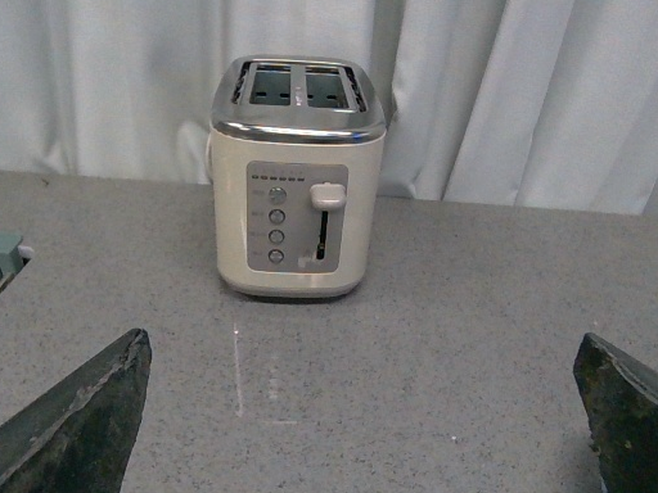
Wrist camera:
**Camera-wise, the surface at (462, 446) or the surface at (598, 252), which is closer?
[1] the surface at (462, 446)
[2] the surface at (598, 252)**
1

**How much is the distance from the surface at (423, 217) to the surface at (291, 18)?
[1] 20.6 cm
[2] 29.9 cm**
2

**How far away does the surface at (381, 376) sit from the point where this was shot?
[1] 9.9 cm
[2] 20.8 cm
[3] 43.7 cm**
3

**what depth is the surface at (188, 172) at
[1] 150.7 cm
[2] 72.2 cm
[3] 314.7 cm**
2

**So how far away from us is the surface at (291, 18) in this picture?
[1] 86.7 cm
[2] 180.0 cm
[3] 60.2 cm
[4] 124.9 cm**
3

